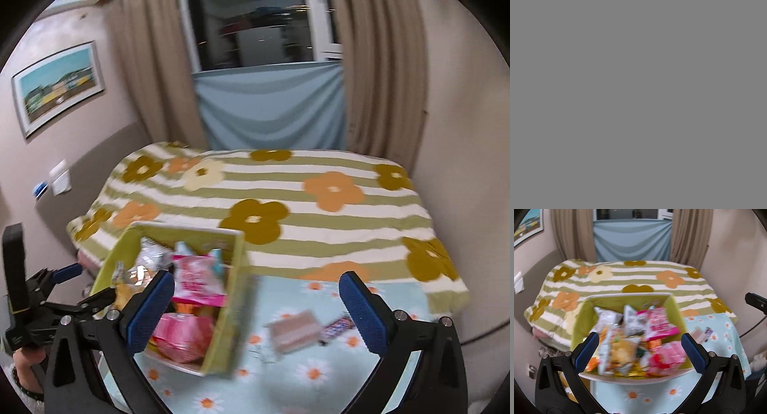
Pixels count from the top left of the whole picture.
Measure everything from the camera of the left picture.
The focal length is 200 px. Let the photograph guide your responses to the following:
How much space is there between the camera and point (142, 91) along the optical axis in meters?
1.127

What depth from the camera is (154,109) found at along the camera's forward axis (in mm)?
1250

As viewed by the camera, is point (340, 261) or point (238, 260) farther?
point (340, 261)

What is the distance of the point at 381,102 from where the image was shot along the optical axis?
848 mm

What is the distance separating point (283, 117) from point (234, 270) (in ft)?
4.197

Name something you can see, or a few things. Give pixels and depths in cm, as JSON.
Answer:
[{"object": "blue-and-white wrapper", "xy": [337, 326], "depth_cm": 29.3}]

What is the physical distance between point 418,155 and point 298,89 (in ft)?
3.006

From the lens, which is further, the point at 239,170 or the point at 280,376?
the point at 239,170

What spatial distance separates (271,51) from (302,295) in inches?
57.69

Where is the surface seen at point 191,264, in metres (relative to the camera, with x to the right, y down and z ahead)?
(-0.106, 0.080, 0.307)

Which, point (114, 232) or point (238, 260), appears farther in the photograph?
point (114, 232)

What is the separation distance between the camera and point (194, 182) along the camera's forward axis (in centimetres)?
105.0

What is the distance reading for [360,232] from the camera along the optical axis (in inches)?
26.27

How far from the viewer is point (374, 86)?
0.788m

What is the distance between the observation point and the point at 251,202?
0.878m

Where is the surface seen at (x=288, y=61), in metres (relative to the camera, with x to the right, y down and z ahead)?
(0.232, -1.073, 1.023)

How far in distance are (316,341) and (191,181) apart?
0.999 m

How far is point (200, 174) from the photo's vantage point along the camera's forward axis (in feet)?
3.588
